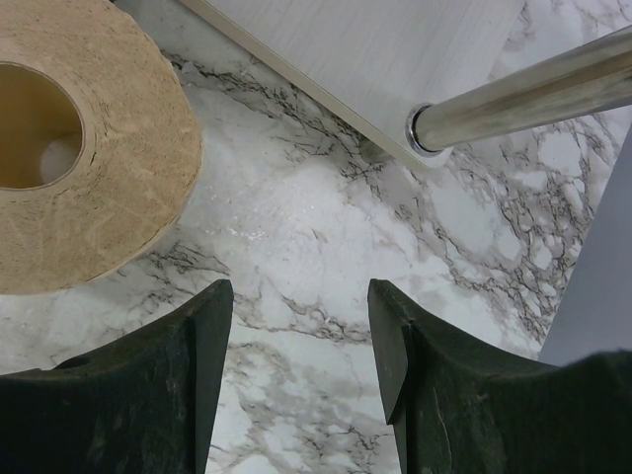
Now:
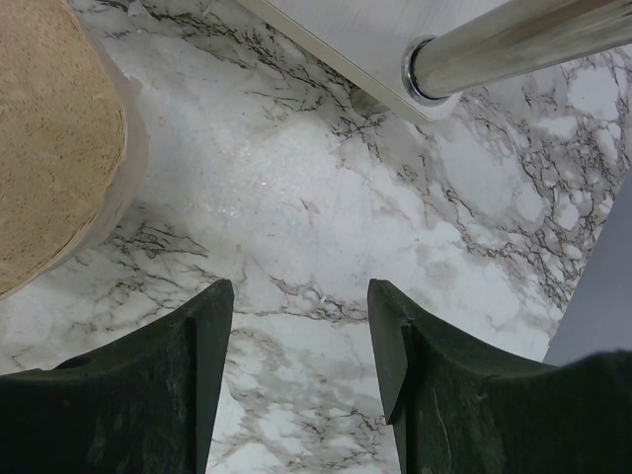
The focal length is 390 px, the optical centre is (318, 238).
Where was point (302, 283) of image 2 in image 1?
[310, 304]
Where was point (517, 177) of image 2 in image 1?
[497, 220]
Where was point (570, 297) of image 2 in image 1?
[547, 331]
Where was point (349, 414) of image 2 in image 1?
[346, 431]
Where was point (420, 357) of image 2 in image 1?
on the gripper
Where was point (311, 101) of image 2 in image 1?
[325, 147]
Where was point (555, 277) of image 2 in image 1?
[533, 312]
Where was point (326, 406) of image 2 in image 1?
[326, 422]
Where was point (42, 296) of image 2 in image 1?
[84, 302]
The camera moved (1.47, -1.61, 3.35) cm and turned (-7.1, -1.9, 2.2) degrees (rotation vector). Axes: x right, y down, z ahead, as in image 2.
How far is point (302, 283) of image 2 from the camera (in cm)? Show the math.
Same point in image 1: (310, 304)
Lens distortion: small
Without the rotation = (310, 304) rotated by (7.1, 1.9, -2.2) degrees = (325, 255)
Shift in y = 255 - 283 = -28 px
Pixels from centre = 255 - 238 = 17 px
Depth = (focal length * move down - pixels from centre * move ahead) / shift = (390 * (-1.61) - 17 * 3.35) / (-28) = (-627.9 - 56.95) / (-28) = -684.85 / (-28) = 24.5 cm
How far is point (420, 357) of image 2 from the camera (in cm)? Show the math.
Same point in image 1: it moves with the camera, so can't triangulate
Depth ~ 8.1 cm
